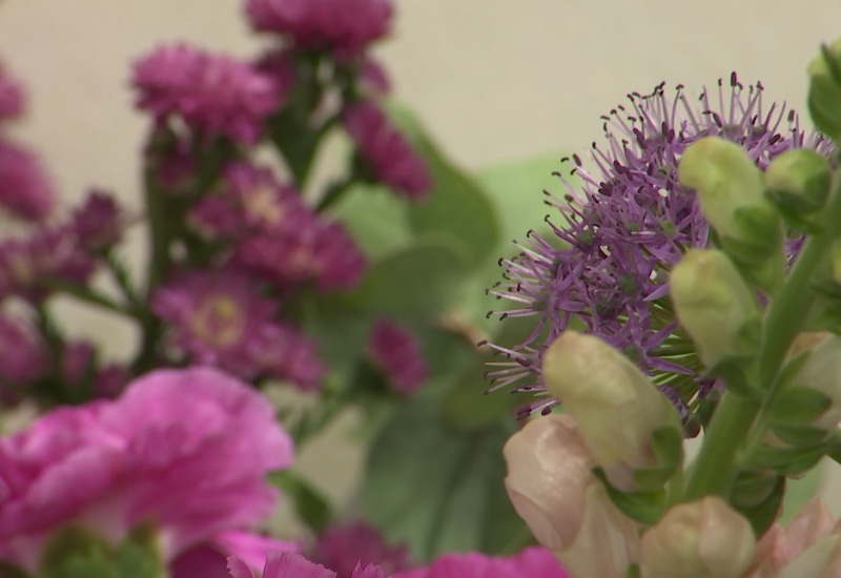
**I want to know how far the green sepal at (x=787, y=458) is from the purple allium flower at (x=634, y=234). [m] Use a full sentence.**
The straight-line distance between the green sepal at (x=787, y=458) and the purple allium flower at (x=634, y=234) is 0.039 metres.

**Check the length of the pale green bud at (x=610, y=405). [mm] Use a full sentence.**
The longest visible dimension of the pale green bud at (x=610, y=405) is 23 millimetres.

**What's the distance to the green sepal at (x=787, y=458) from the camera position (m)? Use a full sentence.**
The distance from the camera to the green sepal at (x=787, y=458) is 0.217 metres.

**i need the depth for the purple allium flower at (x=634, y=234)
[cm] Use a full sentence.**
The distance between the lens and the purple allium flower at (x=634, y=234) is 23.7 centimetres.

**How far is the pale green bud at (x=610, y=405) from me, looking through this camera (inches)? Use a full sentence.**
From where the picture was taken, the pale green bud at (x=610, y=405) is about 8.6 inches away.

